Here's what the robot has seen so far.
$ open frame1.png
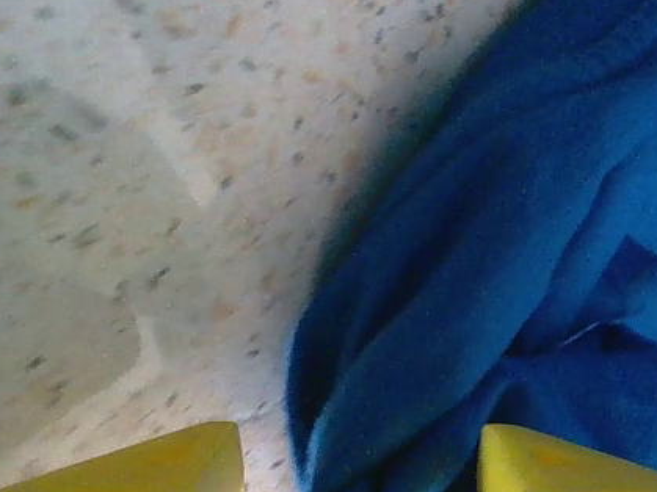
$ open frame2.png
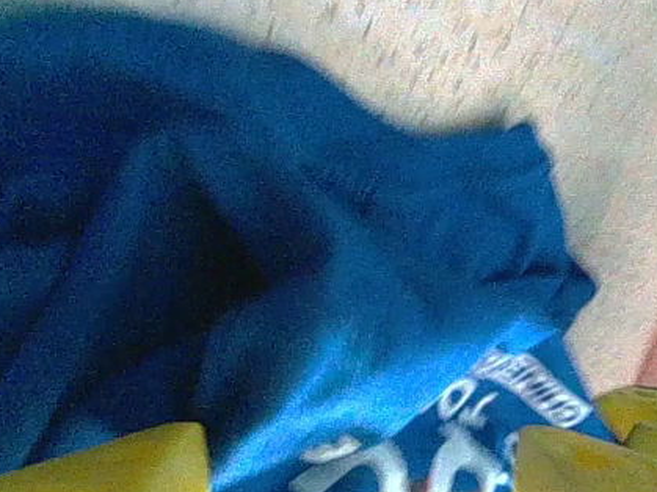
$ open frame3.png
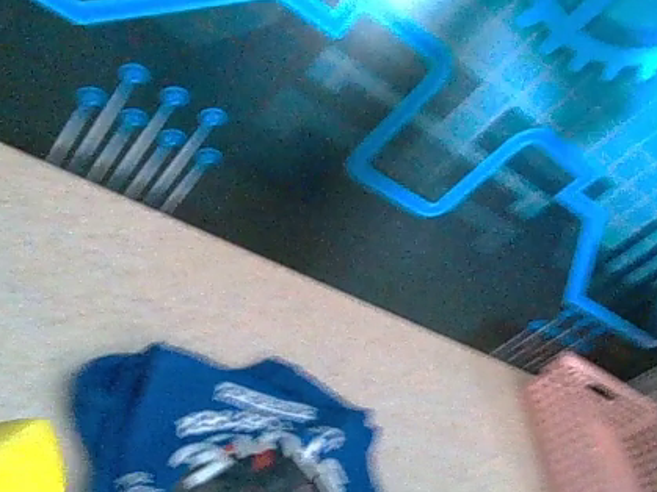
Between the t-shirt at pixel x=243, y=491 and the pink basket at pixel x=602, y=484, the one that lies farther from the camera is the pink basket.
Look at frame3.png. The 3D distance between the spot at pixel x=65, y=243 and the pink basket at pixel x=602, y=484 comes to 62.6 centimetres.
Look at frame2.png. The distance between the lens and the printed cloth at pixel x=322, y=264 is 10.2 centimetres.
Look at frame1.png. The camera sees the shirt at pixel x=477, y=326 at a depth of 10.9 centimetres.
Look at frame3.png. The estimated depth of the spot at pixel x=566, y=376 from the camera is 80.3 centimetres.
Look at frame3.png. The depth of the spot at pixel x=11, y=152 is 52.7 centimetres.
